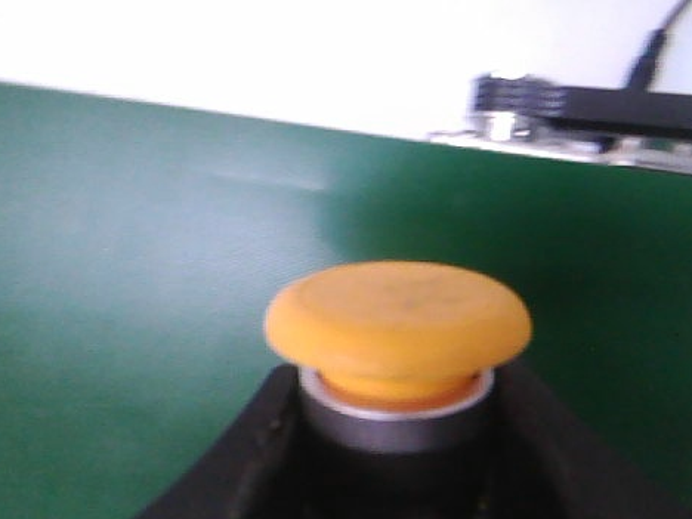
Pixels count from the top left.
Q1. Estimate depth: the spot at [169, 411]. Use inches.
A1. approx. 8.0 inches

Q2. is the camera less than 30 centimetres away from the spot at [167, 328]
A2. yep

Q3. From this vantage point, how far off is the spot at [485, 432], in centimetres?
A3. approx. 9.9 centimetres

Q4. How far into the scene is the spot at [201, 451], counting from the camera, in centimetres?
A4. approx. 8.9 centimetres

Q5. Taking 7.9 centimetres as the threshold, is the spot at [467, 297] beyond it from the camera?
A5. yep

